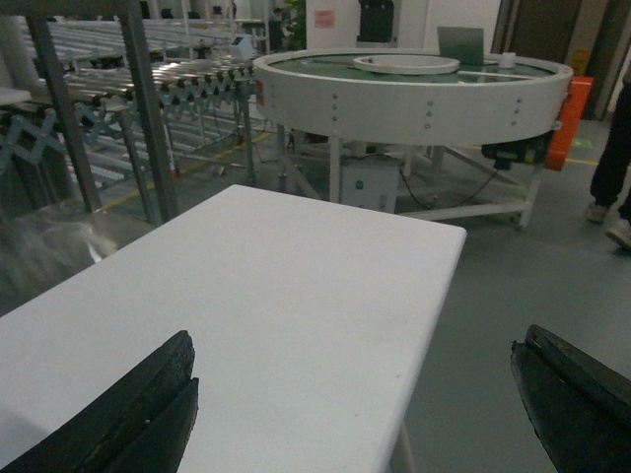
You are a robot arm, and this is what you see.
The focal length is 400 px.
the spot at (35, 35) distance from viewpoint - 43 inches
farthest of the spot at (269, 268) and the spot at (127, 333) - the spot at (269, 268)
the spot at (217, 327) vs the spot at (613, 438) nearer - the spot at (613, 438)
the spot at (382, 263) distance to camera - 25 inches
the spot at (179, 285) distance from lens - 23 inches
